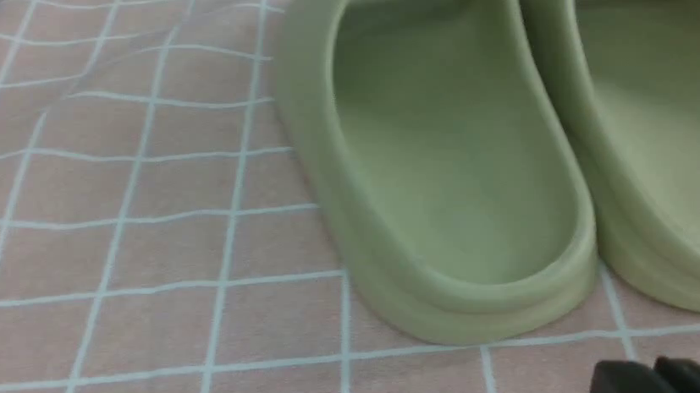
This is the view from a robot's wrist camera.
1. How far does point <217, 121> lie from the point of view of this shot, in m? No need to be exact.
Depth: 0.38 m.
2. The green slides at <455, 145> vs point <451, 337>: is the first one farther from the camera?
yes
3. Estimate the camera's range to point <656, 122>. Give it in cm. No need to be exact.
Roughly 32 cm from the viewpoint.
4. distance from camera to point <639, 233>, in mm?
Estimated at 263 mm.
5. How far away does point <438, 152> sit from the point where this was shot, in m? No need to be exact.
I'd say 0.32 m.
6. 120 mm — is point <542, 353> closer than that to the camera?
no
